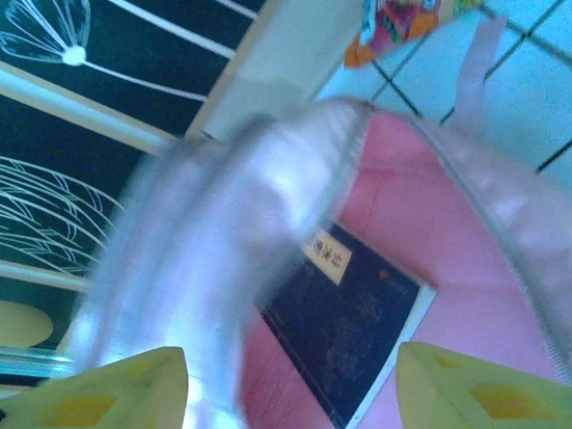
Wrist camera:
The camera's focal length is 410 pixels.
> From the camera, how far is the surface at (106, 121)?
0.551 m
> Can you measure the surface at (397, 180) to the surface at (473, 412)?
0.272 m
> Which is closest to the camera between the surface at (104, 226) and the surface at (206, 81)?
the surface at (206, 81)
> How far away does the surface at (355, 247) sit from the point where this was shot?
0.330 m
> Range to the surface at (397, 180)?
0.321 m
